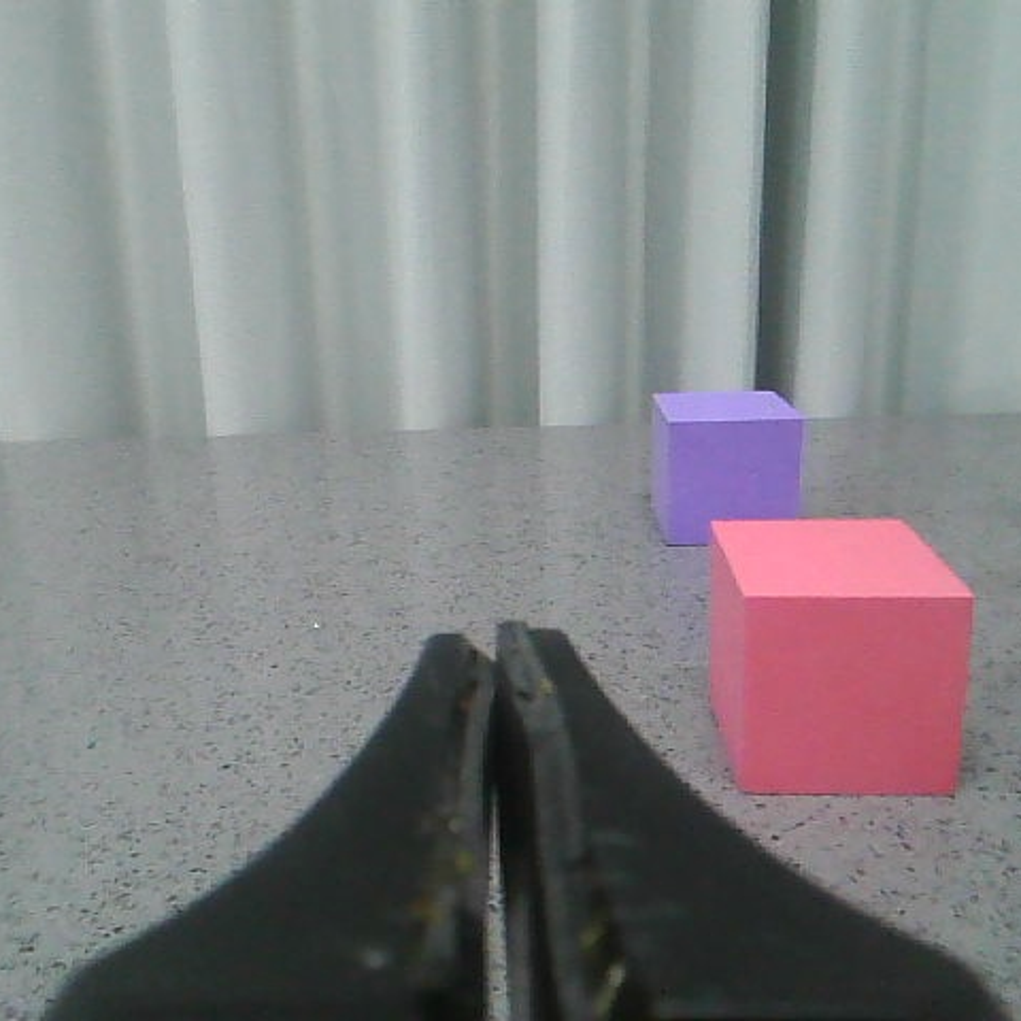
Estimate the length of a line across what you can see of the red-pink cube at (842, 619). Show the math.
Physical span ≈ 8.2 cm
Endpoints: (842, 520), (842, 792)
Span in pixels = 792 - 520 = 272 px
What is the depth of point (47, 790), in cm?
31.2
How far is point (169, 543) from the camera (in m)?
0.516
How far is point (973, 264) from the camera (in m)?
0.705
